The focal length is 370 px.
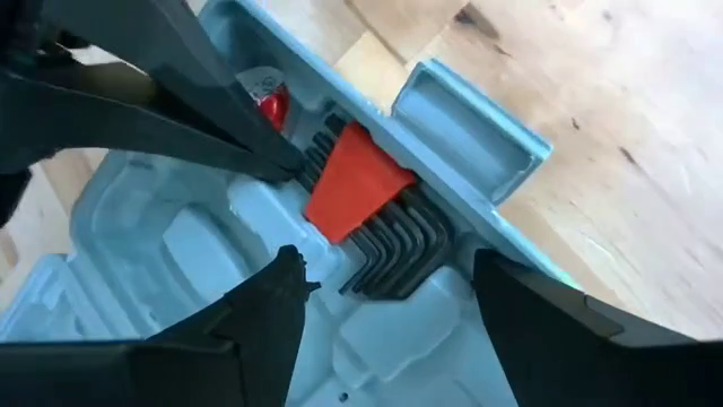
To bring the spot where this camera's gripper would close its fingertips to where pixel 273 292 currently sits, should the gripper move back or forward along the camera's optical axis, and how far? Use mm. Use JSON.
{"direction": "back", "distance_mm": 35}

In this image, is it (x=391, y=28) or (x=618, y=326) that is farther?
(x=391, y=28)

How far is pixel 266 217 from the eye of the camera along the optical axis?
14.2cm

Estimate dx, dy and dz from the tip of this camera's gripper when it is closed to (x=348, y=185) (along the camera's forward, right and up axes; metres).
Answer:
(0.017, -0.015, 0.025)

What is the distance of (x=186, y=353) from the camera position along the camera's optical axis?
0.140 ft

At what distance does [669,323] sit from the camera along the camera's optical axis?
11.0cm

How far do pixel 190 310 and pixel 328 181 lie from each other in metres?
0.091

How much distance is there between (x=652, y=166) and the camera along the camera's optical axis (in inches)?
4.40

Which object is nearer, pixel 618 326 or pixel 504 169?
pixel 618 326

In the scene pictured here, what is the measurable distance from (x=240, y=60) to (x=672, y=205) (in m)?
0.160

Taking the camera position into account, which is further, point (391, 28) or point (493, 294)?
point (391, 28)

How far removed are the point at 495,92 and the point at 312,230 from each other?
82 mm

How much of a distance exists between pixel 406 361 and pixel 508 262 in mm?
54

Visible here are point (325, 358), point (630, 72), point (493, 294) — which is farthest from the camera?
point (325, 358)

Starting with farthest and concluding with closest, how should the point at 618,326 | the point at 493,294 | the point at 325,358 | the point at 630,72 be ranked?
1. the point at 325,358
2. the point at 630,72
3. the point at 493,294
4. the point at 618,326

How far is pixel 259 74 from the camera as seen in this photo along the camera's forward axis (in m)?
0.150

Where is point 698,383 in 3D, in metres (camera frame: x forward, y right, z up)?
(0.044, 0.041, -0.022)

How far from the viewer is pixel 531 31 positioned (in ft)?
0.410

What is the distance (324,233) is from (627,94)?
4.29 inches

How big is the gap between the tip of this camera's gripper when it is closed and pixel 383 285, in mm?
20

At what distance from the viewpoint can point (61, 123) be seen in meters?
0.118

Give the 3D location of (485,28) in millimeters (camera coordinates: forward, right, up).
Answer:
(130, 44, 63)

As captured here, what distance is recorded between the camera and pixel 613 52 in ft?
0.381

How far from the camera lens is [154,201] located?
167 mm

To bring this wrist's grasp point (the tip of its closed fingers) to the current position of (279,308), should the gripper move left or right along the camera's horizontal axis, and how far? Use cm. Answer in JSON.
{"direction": "left", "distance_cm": 2.8}

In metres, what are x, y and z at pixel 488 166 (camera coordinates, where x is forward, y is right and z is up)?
(0.103, 0.036, 0.011)

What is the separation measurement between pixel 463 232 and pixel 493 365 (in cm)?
4.5
